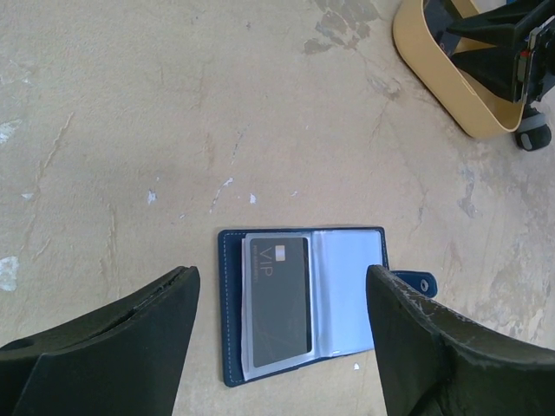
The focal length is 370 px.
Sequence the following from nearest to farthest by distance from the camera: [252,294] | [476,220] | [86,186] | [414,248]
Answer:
[86,186]
[252,294]
[414,248]
[476,220]

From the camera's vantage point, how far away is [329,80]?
328mm

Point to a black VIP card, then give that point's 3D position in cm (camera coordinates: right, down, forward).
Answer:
(278, 299), at (0.1, 6.4, 26.2)

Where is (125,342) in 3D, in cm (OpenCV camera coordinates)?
(-3.5, 3.1, 8.6)

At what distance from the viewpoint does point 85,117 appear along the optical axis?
0.23 m

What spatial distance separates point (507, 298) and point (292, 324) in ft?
1.03

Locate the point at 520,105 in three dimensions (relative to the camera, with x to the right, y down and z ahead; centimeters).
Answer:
(28.7, -12.1, 42.0)

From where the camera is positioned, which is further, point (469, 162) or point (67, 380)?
point (469, 162)

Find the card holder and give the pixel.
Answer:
[231, 329]

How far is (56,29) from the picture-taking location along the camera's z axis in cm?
22.6

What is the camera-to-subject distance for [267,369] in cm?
25.2

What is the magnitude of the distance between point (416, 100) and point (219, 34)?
0.720 feet

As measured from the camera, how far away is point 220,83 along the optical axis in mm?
274

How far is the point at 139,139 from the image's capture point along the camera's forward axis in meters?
0.24

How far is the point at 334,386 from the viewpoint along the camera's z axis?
0.954ft

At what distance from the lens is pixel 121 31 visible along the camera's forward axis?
244 millimetres

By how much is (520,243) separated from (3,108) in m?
0.54

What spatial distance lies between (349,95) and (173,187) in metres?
0.18

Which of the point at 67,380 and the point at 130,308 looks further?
the point at 130,308
